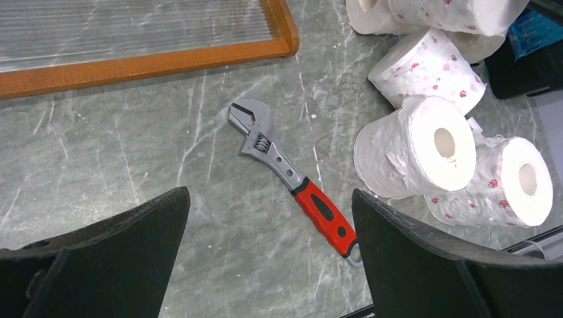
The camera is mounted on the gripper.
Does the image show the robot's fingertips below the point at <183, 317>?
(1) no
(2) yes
(1)

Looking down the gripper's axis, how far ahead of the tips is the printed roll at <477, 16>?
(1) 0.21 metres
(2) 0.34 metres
(1)

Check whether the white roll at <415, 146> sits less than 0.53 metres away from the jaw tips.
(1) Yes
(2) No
(1)

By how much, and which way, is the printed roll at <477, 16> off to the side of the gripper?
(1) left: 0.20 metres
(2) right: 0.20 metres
(2)

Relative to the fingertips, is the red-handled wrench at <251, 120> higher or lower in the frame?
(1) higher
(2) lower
(1)

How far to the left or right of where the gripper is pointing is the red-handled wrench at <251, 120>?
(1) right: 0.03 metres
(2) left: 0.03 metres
(2)

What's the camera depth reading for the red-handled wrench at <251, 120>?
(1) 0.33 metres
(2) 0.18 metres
(1)

